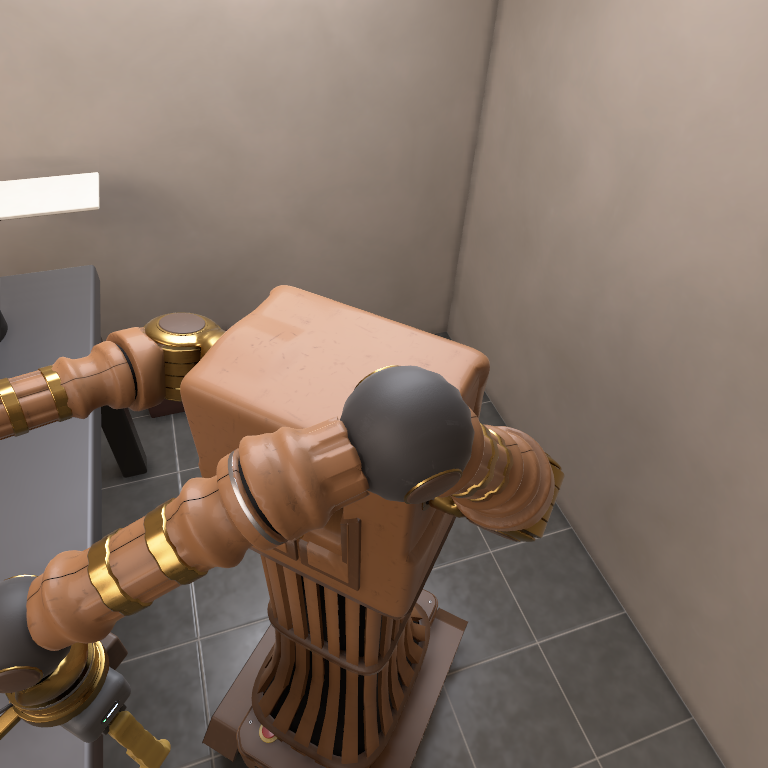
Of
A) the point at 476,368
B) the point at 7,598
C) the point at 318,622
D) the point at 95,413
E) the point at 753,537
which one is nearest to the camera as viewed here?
the point at 7,598

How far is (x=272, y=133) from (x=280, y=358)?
4.377 ft

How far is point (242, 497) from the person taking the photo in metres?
0.357

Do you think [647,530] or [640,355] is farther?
[647,530]

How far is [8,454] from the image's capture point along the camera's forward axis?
3.517 ft

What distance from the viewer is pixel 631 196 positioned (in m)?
1.396

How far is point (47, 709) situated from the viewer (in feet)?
1.405

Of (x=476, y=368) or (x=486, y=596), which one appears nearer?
(x=476, y=368)

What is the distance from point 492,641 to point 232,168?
161.0cm

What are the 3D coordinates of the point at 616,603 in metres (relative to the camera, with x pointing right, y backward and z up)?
(0.696, -1.767, -0.657)

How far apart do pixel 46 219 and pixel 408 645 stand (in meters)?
1.575

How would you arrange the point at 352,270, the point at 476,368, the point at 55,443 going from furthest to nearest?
the point at 352,270, the point at 55,443, the point at 476,368

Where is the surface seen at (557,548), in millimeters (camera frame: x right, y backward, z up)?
(556, -1890, -527)

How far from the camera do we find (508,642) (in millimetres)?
1669

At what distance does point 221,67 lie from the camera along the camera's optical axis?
1638mm

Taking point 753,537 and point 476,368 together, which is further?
point 753,537

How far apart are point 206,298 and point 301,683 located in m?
1.370

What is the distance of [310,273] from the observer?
2.198 m

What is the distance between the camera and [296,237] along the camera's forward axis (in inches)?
81.74

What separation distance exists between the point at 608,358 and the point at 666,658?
836mm

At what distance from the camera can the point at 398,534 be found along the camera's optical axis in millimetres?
677

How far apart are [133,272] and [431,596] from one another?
4.590 ft

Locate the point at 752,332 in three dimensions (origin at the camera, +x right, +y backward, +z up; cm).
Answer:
(72.2, -115.6, 10.1)
